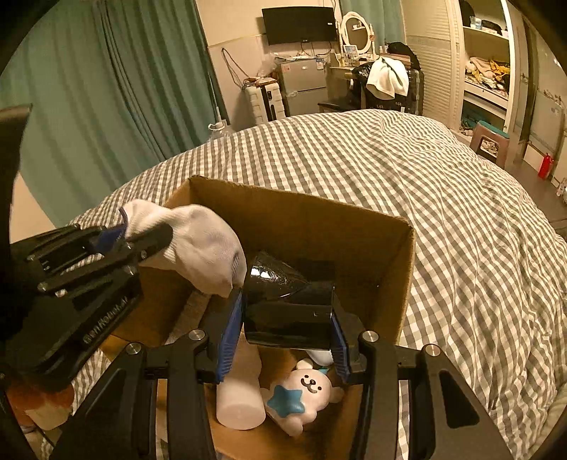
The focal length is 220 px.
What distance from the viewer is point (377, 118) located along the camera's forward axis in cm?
51.1

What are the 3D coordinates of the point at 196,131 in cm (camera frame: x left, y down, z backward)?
(91.1, -111.1, -195.8)

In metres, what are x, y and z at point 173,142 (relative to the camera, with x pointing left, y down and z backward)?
(1.177, -1.014, -1.958)

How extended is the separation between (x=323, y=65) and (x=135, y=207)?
6.977 ft

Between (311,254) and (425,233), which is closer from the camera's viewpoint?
(311,254)

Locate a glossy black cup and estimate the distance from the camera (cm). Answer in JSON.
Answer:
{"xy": [287, 304], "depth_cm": 9.9}

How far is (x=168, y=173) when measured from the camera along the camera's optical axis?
469 mm

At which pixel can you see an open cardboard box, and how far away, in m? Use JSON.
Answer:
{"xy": [397, 283], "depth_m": 0.139}

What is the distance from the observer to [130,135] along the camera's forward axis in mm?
1543

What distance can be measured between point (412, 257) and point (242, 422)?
15.1 centimetres

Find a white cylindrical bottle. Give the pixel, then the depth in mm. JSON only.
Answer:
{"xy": [241, 400], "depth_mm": 105}

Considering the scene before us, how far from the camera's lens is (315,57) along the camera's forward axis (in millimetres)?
1456

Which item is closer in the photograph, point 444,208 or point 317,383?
point 317,383

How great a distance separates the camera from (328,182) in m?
0.340

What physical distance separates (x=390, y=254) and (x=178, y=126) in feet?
7.771

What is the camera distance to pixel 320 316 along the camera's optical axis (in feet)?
0.306

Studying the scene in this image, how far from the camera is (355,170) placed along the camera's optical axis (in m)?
0.353

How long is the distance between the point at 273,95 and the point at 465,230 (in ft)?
5.857

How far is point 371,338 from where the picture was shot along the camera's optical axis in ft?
0.232

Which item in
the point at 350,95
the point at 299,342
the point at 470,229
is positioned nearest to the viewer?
the point at 299,342

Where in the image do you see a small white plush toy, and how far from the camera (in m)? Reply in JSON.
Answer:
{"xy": [301, 396], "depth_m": 0.133}
